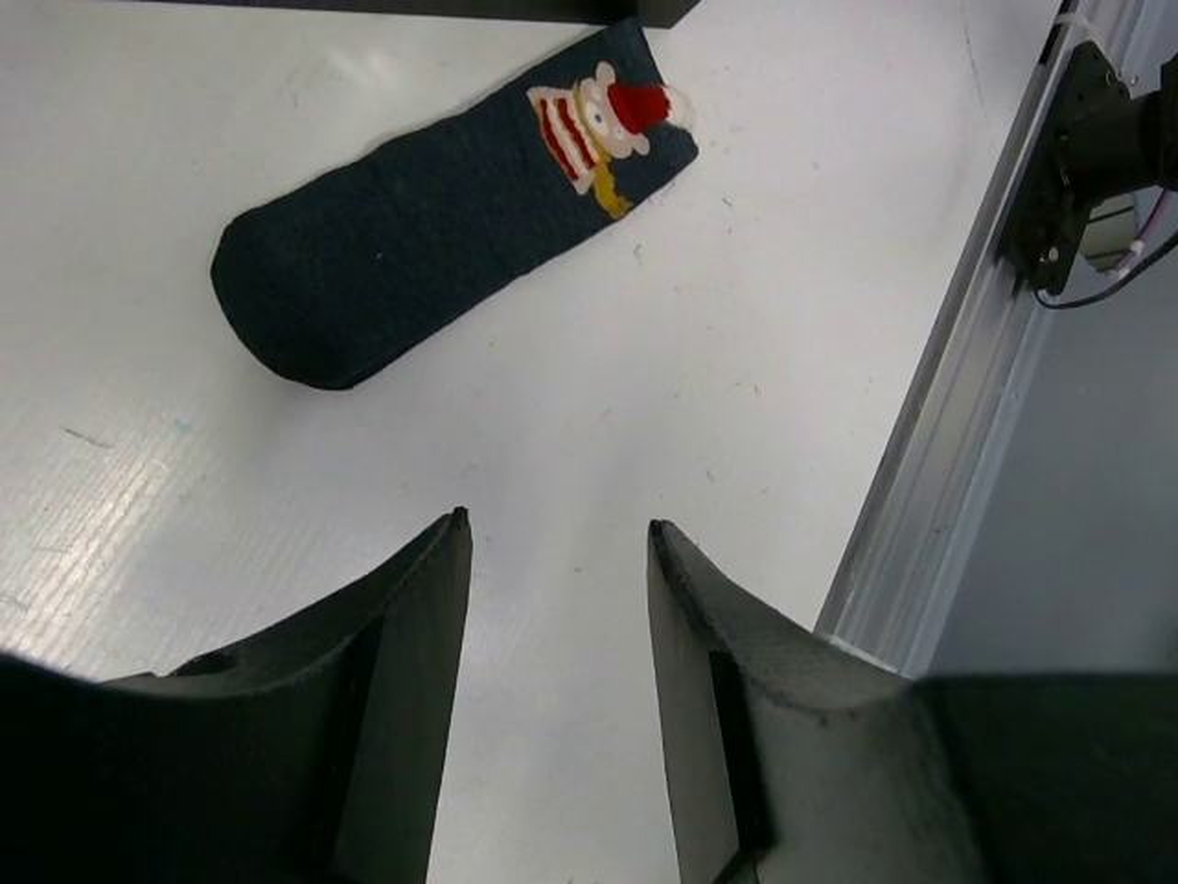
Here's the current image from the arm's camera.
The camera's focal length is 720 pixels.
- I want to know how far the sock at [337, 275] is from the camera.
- Estimated at 30.8 centimeters.
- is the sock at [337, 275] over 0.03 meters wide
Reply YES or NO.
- YES.
